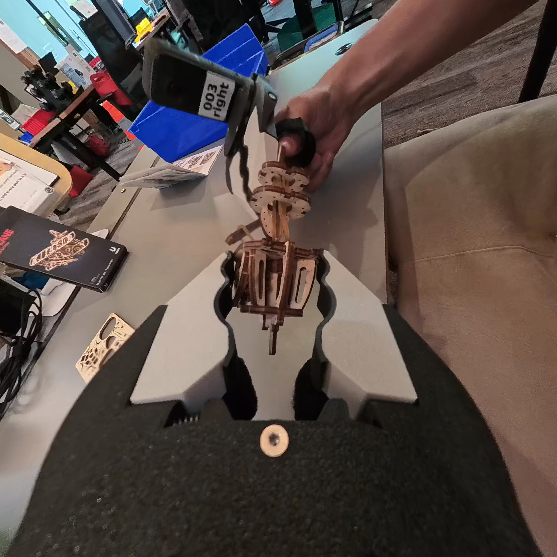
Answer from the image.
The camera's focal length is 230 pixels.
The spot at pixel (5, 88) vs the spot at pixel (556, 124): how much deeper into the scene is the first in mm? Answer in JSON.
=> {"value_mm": 4370}
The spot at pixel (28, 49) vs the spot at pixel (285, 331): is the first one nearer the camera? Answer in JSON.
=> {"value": false}
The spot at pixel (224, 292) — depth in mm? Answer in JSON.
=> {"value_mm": 101}
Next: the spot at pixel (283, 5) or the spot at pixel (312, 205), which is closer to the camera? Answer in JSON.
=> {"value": "spot at pixel (312, 205)"}
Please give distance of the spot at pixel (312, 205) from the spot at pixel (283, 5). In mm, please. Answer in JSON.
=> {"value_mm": 4232}
